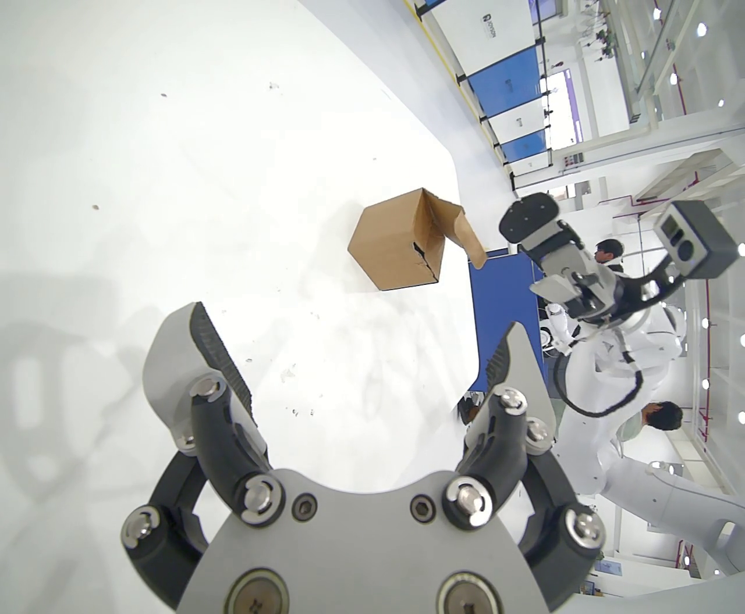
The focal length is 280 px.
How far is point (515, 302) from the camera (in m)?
1.141
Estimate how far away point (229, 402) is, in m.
0.076
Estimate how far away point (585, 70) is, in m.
4.372
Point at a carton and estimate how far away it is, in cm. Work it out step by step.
Location: (395, 250)
Edge pixels: (397, 195), (428, 284)
Span in pixels = sqrt((428 - 397)**2 + (284 - 195)**2) = 94 px
Real span ~ 10.8 cm
Depth = focal length * real span / span in pixels = 280 * 10.8 / 94 = 32.2 cm
